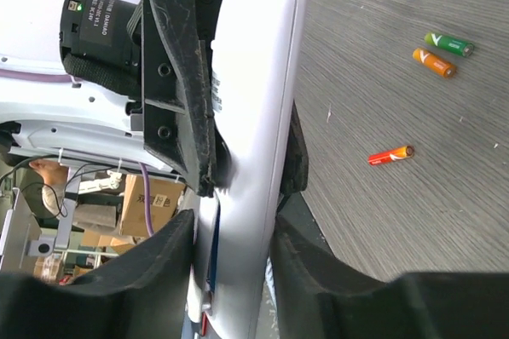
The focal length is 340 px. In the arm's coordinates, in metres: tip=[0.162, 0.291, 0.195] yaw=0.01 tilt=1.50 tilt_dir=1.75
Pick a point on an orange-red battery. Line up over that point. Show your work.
Orange-red battery: pixel (405, 152)
Where the gripper would land: (483, 263)
Error right in the image ≈ -0.023 m
Error up in the image ≈ 0.098 m
Image right, in the arm's axes = (cos(yaw), sin(yaw)) = (cos(0.01), sin(0.01)) = (1.000, 0.010)
Image up, in the arm's axes = (-sin(yaw), cos(yaw)) = (-0.010, 1.000)
Move = error right × image right + error up × image up = -0.023 × (1.000, 0.010) + 0.098 × (-0.010, 1.000) = (-0.024, 0.098) m
Goal = tip + move = (0.162, 0.291) + (-0.024, 0.098) = (0.138, 0.389) m
Length of the move = √((-0.024)² + 0.098²) = 0.101 m
Lined up already (within 0.02 m)? 0.101 ≥ 0.02, so no
